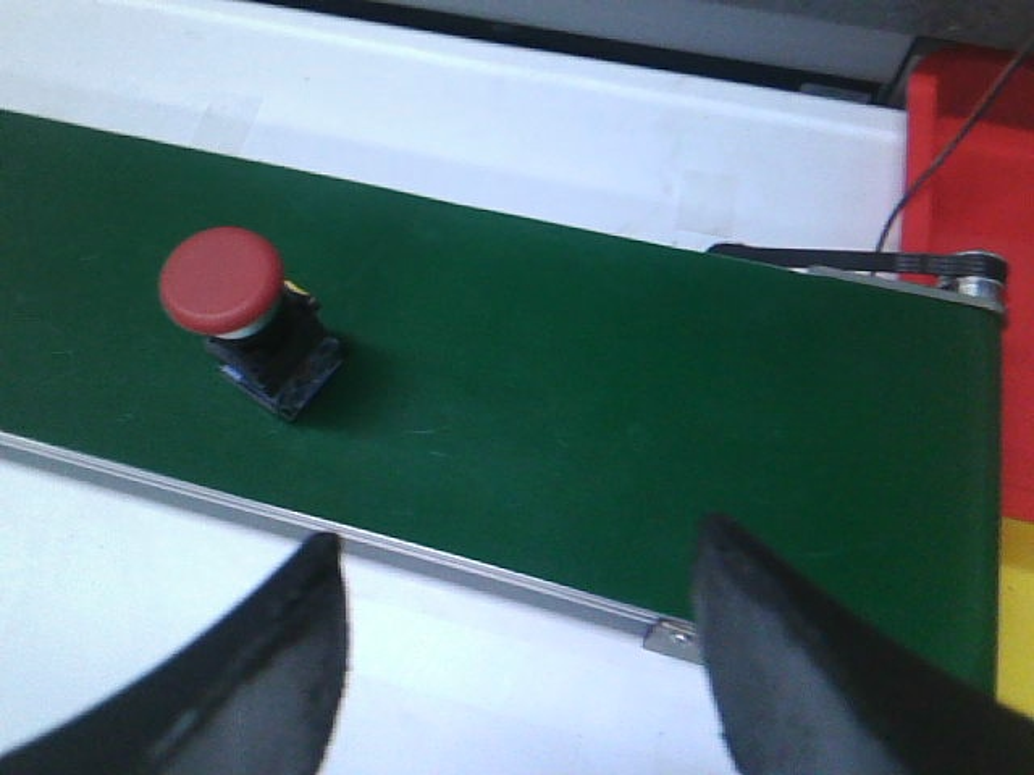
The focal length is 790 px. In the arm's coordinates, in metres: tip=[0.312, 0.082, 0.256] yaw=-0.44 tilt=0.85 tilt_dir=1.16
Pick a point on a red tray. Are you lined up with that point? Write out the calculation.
Red tray: at (978, 202)
Where the gripper would land if lowered straight down: (553, 721)
Error right in the picture ≈ 0.231 m
Error up in the picture ≈ 0.242 m
Picture right, in the arm's axes = (cos(yaw), sin(yaw)) = (cos(-0.44), sin(-0.44)) = (0.905, -0.426)
Picture up, in the arm's axes = (-sin(yaw), cos(yaw)) = (0.426, 0.905)
Move = error right · picture right + error up · picture up = 0.231 · (0.905, -0.426) + 0.242 · (0.426, 0.905) = (0.312, 0.121) m
Target = tip + move = (0.312, 0.082) + (0.312, 0.121) = (0.624, 0.203) m
Length of the move = √(0.312² + 0.121²) = 0.335 m
Lined up (within 0.02 m)? 0.335 ≥ 0.02, so no
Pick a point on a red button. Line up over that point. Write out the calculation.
Red button: at (220, 281)
Where the gripper would land if lowered straight down: (553, 721)
Error right in the picture ≈ -0.094 m
Error up in the picture ≈ 0.111 m
Picture right, in the arm's axes = (cos(yaw), sin(yaw)) = (cos(-0.44), sin(-0.44)) = (0.905, -0.426)
Picture up, in the arm's axes = (-sin(yaw), cos(yaw)) = (0.426, 0.905)
Move = error right · picture right + error up · picture up = -0.094 · (0.905, -0.426) + 0.111 · (0.426, 0.905) = (-0.038, 0.140) m
Target = tip + move = (0.312, 0.082) + (-0.038, 0.140) = (0.274, 0.222) m
Length of the move = √((-0.038)² + 0.140²) = 0.145 m
Lined up before moving (within 0.02 m)? 0.145 ≥ 0.02, so no
